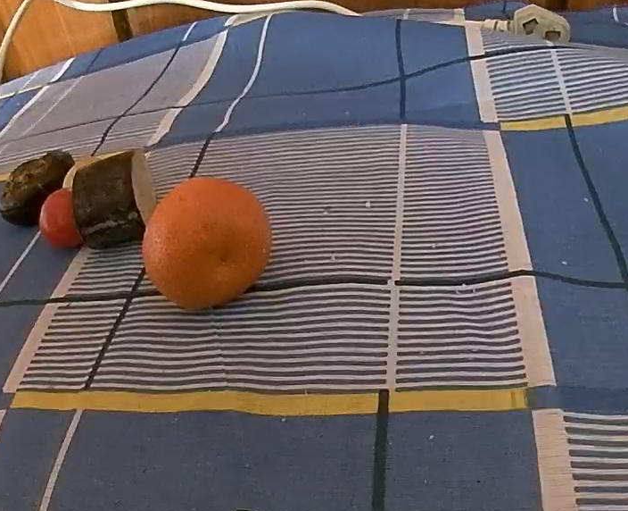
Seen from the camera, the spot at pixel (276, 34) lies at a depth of 35 cm.
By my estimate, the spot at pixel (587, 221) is 18 cm from the camera.
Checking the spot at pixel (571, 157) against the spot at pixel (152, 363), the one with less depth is the spot at pixel (152, 363).
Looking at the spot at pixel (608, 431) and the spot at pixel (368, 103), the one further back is the spot at pixel (368, 103).
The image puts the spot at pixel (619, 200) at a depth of 19 cm.
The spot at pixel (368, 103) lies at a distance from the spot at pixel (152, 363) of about 17 cm.
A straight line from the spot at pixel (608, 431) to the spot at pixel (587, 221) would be 9 cm long.
